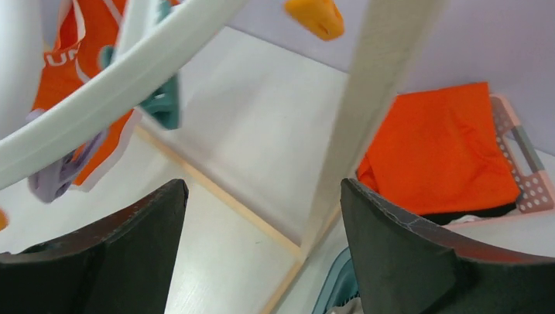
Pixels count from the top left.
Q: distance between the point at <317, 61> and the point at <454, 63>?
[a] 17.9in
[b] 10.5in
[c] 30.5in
[b]

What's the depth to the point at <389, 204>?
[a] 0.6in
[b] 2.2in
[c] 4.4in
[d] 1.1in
[c]

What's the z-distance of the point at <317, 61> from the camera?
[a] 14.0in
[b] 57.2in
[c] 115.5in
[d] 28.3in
[d]

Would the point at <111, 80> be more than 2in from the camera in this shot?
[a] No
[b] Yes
[b]

